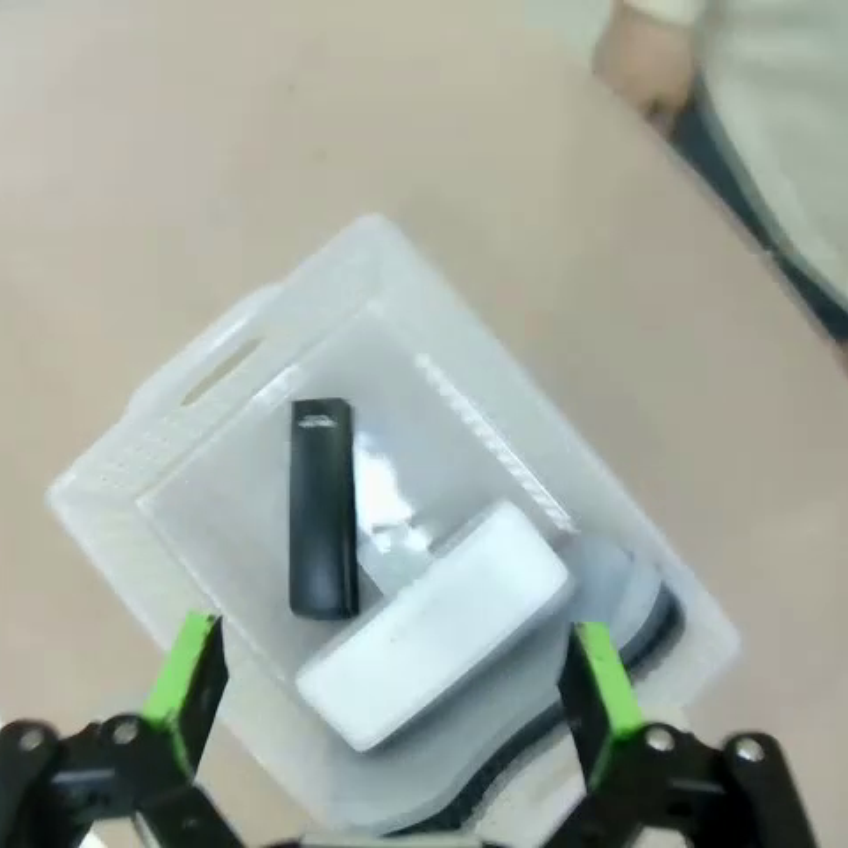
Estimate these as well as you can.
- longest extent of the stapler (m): 0.113
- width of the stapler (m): 0.034
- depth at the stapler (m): 0.313
